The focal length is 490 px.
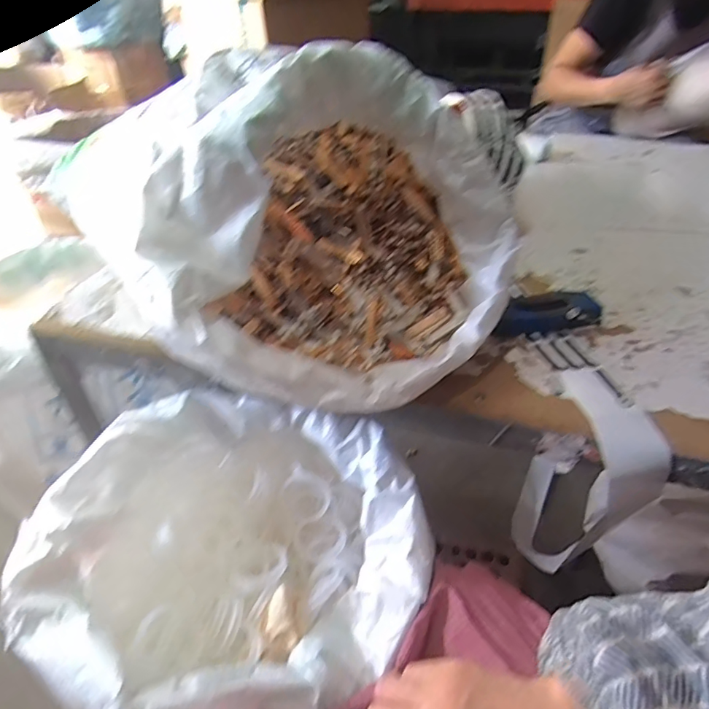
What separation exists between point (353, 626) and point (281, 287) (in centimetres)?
35.6

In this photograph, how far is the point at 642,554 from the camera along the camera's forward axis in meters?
0.905

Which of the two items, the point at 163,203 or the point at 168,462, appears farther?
the point at 168,462

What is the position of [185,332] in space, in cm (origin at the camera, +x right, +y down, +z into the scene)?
(-13.4, -1.7, 38.6)

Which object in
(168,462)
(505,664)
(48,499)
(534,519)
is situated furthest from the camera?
(534,519)

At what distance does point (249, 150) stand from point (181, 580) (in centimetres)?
42.4

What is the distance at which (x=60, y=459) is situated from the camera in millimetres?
776

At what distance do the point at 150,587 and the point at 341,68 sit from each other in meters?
0.542

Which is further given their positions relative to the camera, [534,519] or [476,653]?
[534,519]

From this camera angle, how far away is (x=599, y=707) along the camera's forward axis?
0.254 meters

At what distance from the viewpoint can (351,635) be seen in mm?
482

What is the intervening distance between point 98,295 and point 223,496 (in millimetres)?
316

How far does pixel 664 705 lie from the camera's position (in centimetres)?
24.4

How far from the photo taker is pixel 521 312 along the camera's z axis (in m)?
0.585

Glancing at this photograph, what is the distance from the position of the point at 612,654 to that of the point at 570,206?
1.052 m

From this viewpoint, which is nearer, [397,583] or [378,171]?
[397,583]

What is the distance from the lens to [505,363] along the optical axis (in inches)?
20.76

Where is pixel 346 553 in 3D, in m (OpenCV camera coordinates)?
(-0.009, 0.223, 0.545)

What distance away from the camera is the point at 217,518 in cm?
55.4

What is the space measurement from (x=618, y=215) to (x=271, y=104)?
0.960 m

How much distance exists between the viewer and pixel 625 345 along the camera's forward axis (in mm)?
567

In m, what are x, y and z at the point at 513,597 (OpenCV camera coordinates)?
(0.165, 0.252, 0.504)

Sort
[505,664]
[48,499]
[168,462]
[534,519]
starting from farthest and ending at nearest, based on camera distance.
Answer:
[534,519] > [168,462] > [48,499] > [505,664]
